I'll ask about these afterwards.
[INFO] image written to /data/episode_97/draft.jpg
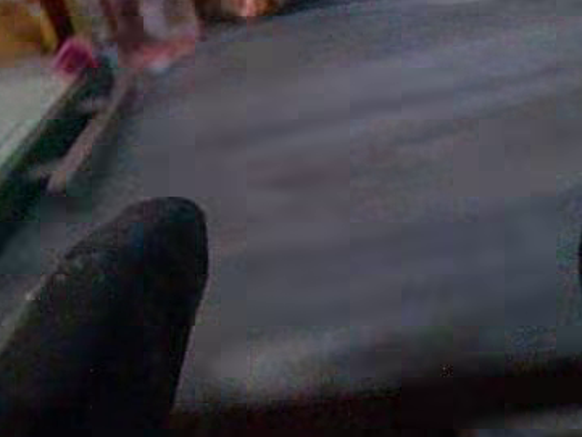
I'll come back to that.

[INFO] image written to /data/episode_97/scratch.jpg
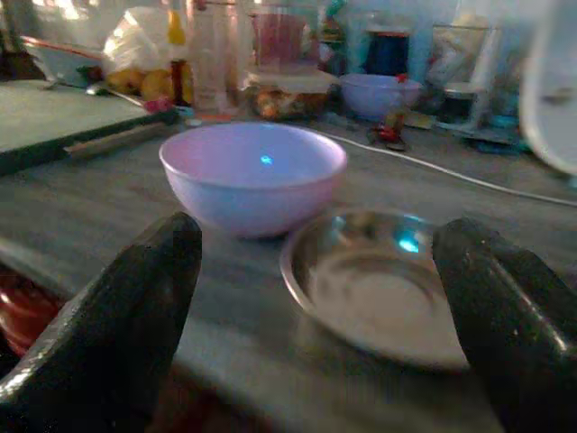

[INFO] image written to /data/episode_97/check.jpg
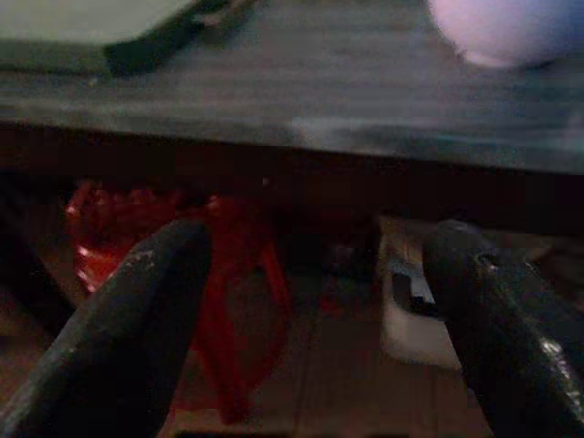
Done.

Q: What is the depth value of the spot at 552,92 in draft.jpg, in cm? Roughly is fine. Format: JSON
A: {"answer_cm": 34}
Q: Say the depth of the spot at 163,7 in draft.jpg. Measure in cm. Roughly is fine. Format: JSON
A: {"answer_cm": 52}
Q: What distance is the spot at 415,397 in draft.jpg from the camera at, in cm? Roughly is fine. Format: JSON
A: {"answer_cm": 22}
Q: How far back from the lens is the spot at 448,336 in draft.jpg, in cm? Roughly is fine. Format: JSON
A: {"answer_cm": 22}
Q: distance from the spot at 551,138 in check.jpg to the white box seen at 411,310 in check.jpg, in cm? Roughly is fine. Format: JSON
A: {"answer_cm": 61}
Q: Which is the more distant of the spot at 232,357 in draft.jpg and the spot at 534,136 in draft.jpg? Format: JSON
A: {"answer": "spot at 534,136 in draft.jpg"}
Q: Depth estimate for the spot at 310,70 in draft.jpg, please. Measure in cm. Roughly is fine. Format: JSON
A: {"answer_cm": 44}
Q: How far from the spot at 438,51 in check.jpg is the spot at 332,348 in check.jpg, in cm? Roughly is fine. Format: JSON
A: {"answer_cm": 69}
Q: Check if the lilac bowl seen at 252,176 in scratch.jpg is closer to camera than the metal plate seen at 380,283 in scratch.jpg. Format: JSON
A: {"answer": false}
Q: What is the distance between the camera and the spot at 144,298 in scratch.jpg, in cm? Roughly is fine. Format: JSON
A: {"answer_cm": 7}
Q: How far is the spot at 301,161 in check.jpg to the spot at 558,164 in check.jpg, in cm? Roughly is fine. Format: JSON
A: {"answer_cm": 14}
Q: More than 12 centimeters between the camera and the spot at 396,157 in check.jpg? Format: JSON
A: {"answer": true}
